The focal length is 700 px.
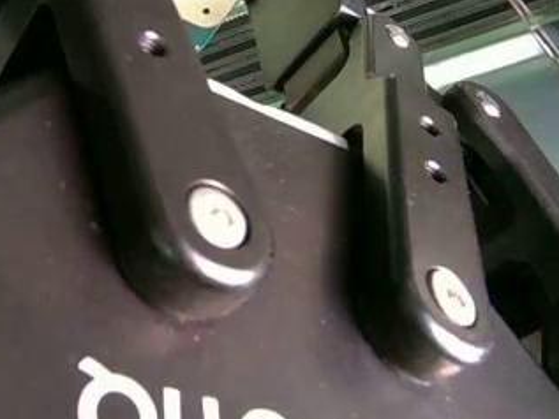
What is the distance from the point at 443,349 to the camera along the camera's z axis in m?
0.082

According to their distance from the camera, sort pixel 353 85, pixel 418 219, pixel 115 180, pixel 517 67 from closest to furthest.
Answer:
pixel 115 180 < pixel 418 219 < pixel 353 85 < pixel 517 67

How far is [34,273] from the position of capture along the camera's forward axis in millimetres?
64

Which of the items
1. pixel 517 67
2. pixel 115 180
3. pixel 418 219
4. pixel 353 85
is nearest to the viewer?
pixel 115 180

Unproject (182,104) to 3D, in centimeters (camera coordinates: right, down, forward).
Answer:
(-1.1, -1.2, 7.9)

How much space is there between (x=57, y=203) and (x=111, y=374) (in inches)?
0.73

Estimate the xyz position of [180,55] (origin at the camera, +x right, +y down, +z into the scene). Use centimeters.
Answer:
(-1.2, -1.9, 8.5)

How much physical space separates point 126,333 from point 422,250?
39mm

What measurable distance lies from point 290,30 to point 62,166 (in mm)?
85

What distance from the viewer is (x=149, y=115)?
0.075 m

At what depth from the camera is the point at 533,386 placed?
0.325 ft

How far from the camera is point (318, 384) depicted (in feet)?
0.251

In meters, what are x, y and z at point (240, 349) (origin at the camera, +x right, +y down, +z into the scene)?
(-0.004, 0.014, 0.073)

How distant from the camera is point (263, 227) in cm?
7.5

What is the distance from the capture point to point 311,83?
13.7 cm

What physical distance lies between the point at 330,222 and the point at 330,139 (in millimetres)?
18

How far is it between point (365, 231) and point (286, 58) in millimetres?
62

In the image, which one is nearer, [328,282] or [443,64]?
[328,282]

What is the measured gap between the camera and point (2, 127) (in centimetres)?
7.2

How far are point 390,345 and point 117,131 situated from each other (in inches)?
1.54

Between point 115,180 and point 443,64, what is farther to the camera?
point 443,64

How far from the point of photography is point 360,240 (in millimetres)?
96
